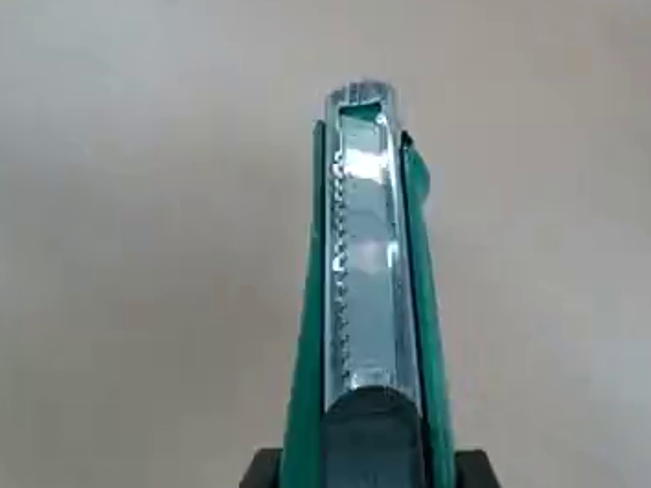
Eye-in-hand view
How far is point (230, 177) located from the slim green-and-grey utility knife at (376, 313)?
Approximately 42 centimeters.

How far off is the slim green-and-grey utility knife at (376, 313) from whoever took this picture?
Approximately 16 centimeters.

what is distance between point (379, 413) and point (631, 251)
Approximately 43 centimeters.

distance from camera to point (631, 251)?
Approximately 51 centimeters.

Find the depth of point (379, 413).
Approximately 15 centimeters.

